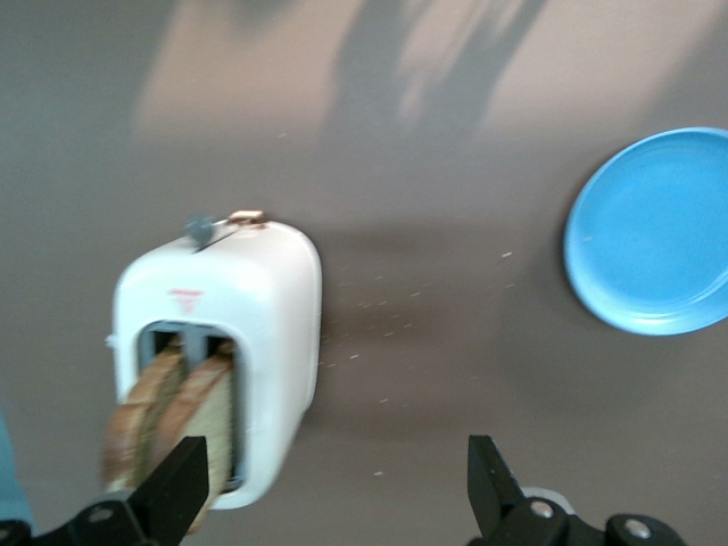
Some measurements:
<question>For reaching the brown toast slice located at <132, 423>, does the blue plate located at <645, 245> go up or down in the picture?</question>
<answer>down</answer>
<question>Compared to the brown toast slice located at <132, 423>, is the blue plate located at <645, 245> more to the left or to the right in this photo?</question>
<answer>right</answer>
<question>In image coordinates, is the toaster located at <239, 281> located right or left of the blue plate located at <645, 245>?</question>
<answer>left</answer>
